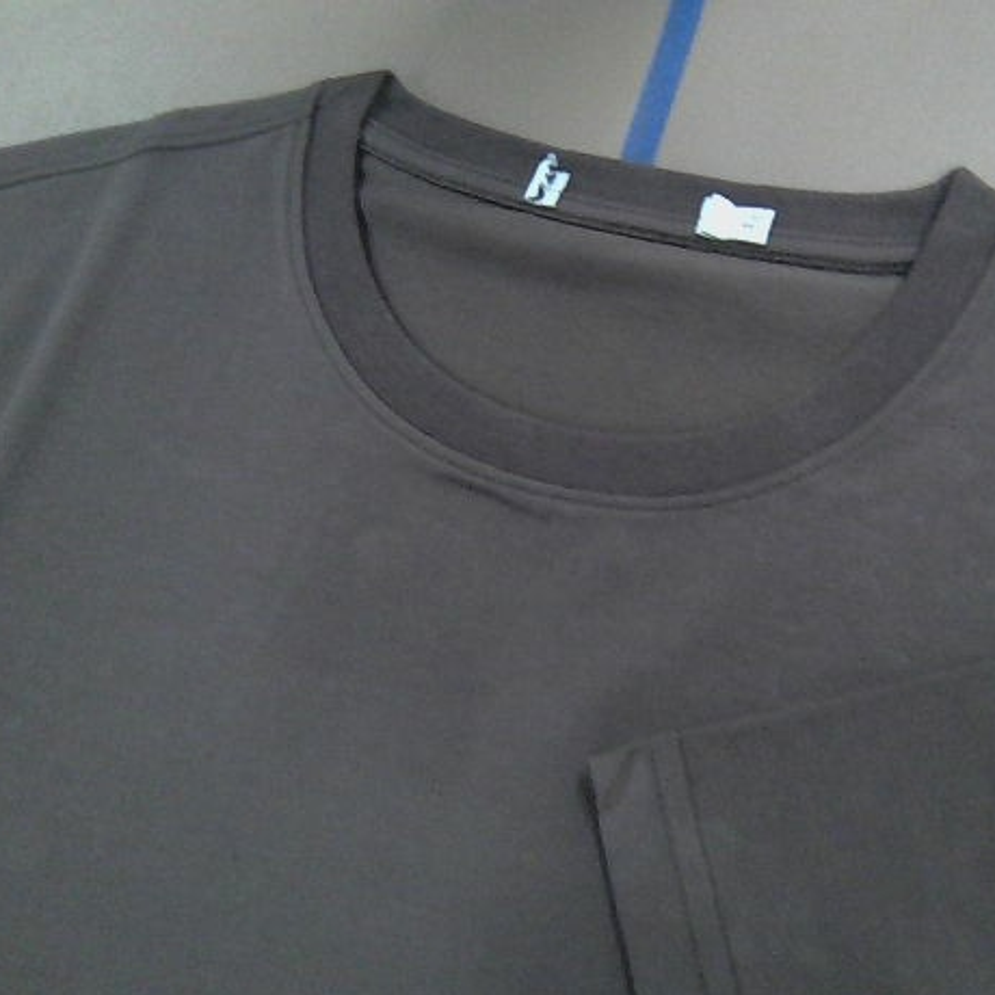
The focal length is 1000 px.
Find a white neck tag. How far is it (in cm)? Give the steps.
Location: (725, 221)
Edges: (701, 212), (768, 232)
Apparent span = √((768 - 701)² + (232 - 212)²) = 70 px
Actual span ≈ 1.9 cm
Depth = focal length · actual span / apparent span = 1000 · 1.9 / 70 = 27.1 cm
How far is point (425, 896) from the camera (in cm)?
23.1
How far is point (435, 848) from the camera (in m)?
0.234
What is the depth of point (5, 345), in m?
0.290
